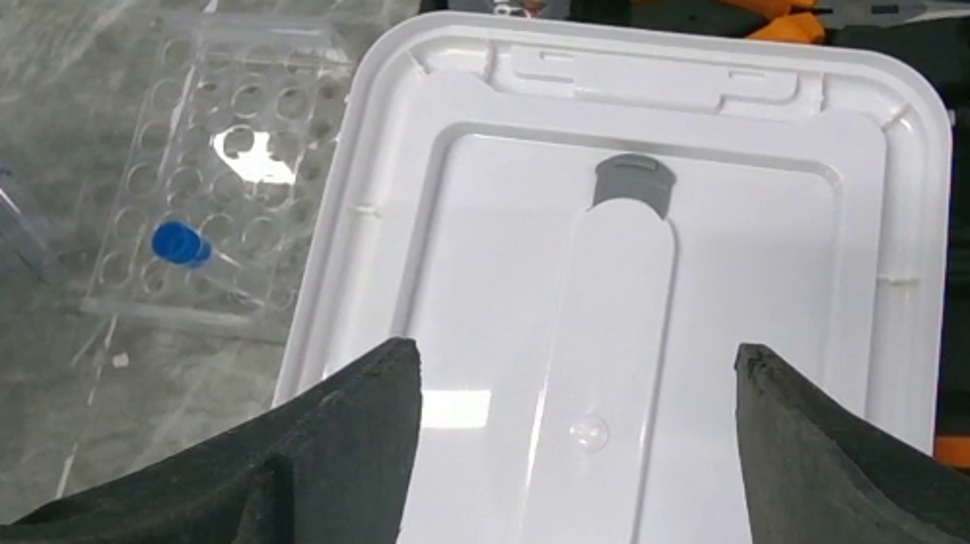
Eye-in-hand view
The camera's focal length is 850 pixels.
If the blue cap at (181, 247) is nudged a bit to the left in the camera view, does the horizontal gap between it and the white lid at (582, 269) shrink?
no

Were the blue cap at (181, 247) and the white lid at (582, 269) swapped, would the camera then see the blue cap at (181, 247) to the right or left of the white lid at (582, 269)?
right

